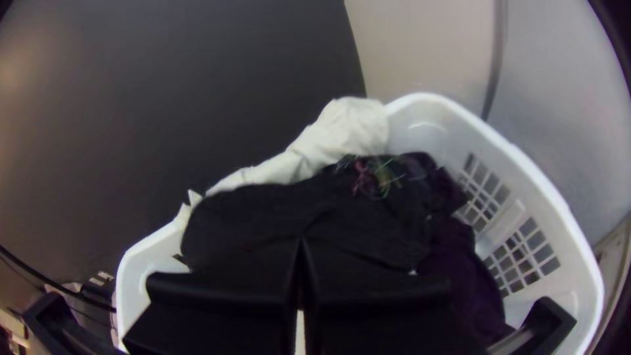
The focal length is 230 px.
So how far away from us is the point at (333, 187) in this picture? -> around 20.8 cm
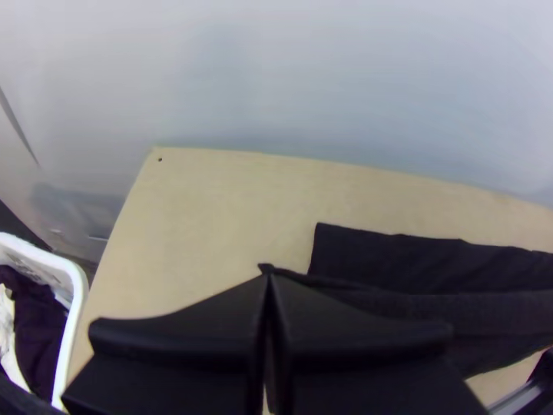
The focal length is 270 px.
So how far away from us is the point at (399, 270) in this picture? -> around 26.2 cm
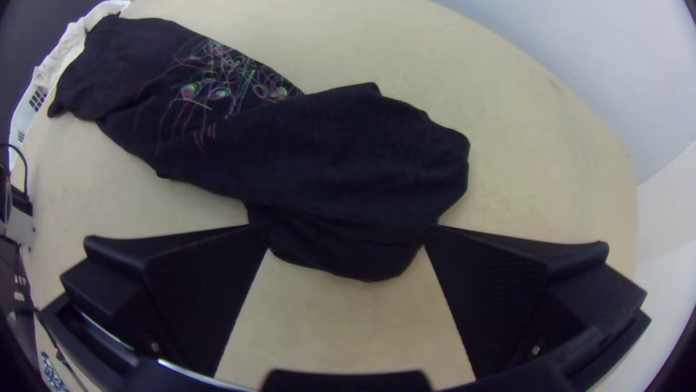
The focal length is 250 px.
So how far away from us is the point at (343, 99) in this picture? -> around 16.5 cm
